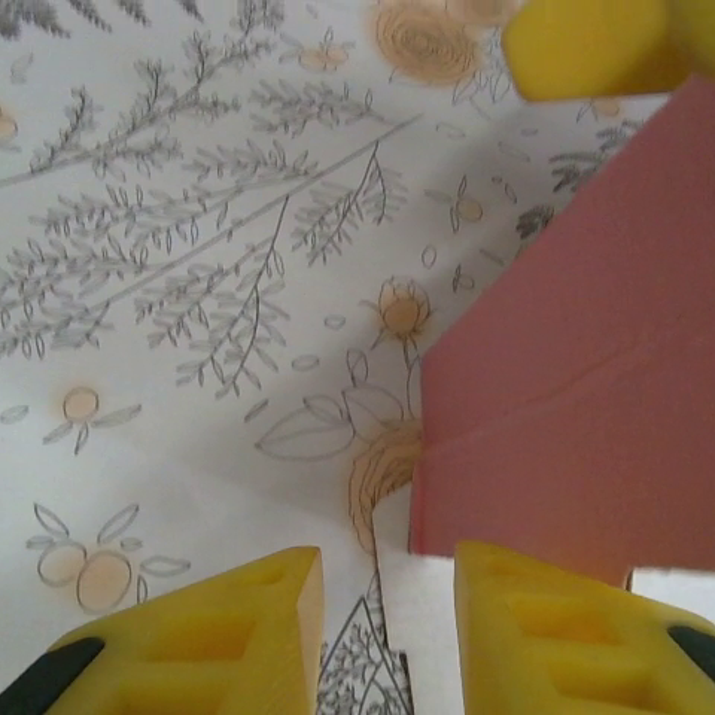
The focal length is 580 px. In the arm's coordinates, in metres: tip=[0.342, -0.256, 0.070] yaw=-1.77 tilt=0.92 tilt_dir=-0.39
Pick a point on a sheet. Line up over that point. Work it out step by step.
Sheet: pixel (192, 224)
Going straight down, the gripper lands at: (334, 592)
Offset right in the picture ~ -0.045 m
Offset up in the picture ~ 0.099 m
Picture right, in the arm's axes = (cos(yaw), sin(yaw)) = (cos(-1.77), sin(-1.77)) = (-0.198, -0.980)
Picture up, in the arm's axes = (-sin(yaw), cos(yaw)) = (0.980, -0.198)
Move = offset right * picture right + offset up * picture up = -0.045 * (-0.198, -0.980) + 0.099 * (0.980, -0.198) = (0.106, 0.024) m
Target = tip + move = (0.342, -0.256) + (0.106, 0.024) = (0.448, -0.232) m
Distance to move = sqrt(0.106**2 + 0.024**2) = 0.109 m
Lined up to begin with (within 0.02 m)? 0.109 >= 0.02, so no
